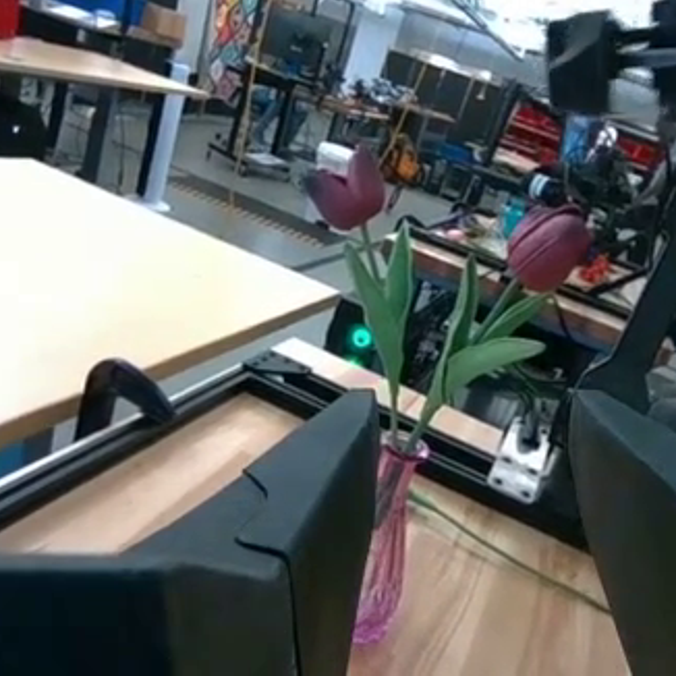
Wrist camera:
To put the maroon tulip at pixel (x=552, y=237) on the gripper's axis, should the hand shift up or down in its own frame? down
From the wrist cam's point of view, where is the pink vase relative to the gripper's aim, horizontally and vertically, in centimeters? left 3.8 cm / down 28.3 cm
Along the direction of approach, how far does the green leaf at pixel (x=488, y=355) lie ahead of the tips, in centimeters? approximately 25.5 cm
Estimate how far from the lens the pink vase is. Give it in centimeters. approximately 46.5 cm
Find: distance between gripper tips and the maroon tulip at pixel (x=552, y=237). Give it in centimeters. approximately 25.5 cm
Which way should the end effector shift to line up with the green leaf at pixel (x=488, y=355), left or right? right
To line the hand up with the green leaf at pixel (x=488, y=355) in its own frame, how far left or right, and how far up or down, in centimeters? right 2.7 cm / down 10.1 cm
